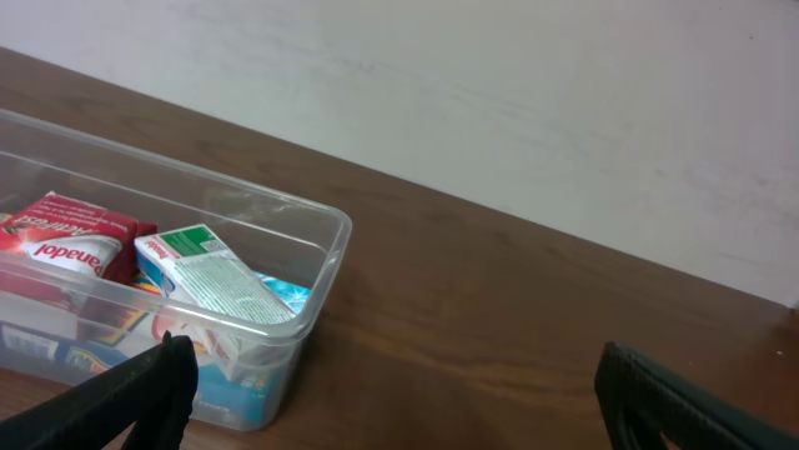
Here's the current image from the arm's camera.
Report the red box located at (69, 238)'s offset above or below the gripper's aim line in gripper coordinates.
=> down 3.3 cm
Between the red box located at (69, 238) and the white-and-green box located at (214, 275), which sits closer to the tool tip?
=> white-and-green box
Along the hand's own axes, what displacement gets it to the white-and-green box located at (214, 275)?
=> left 11.5 cm; down 6.4 cm; forward 14.4 cm
